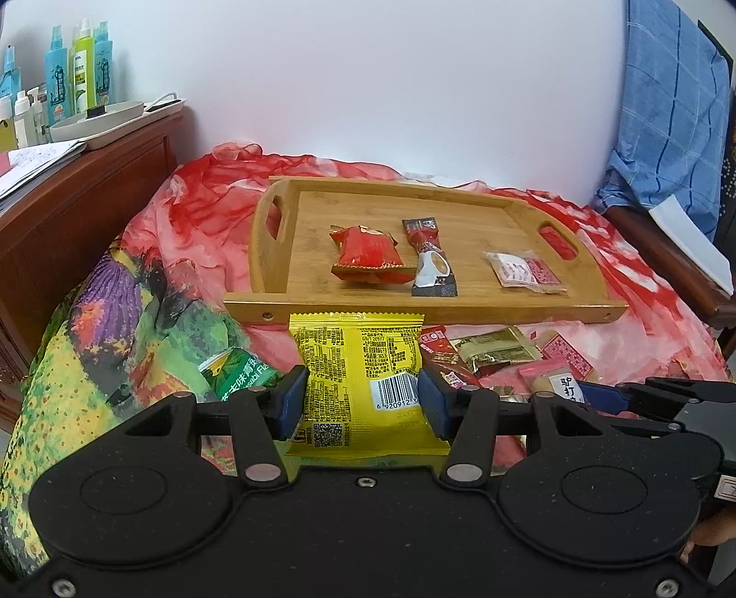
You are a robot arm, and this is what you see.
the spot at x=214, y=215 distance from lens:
15 inches
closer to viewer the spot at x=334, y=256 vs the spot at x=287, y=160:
The spot at x=334, y=256
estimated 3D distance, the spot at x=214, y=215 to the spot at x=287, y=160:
10 inches
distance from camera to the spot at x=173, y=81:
21 inches
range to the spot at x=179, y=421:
3 inches
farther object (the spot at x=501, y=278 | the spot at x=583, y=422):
The spot at x=501, y=278
